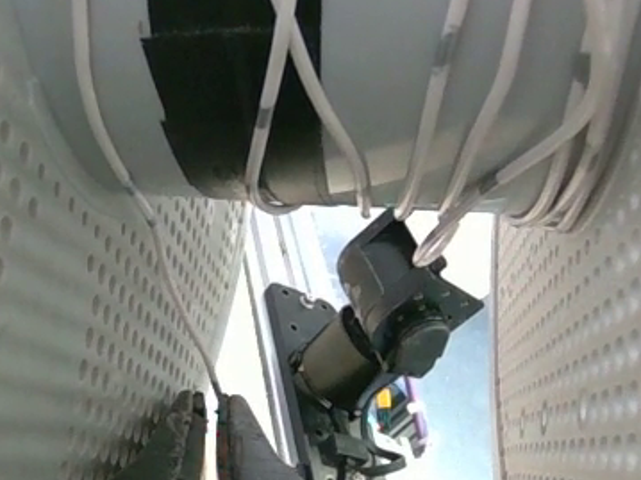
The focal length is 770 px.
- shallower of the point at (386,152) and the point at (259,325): The point at (386,152).
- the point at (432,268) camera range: 50 centimetres.
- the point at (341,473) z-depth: 52 centimetres.
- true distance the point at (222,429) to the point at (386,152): 7 centimetres.
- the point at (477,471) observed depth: 62 centimetres.
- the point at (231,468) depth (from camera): 9 centimetres.
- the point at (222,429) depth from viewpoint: 11 centimetres.
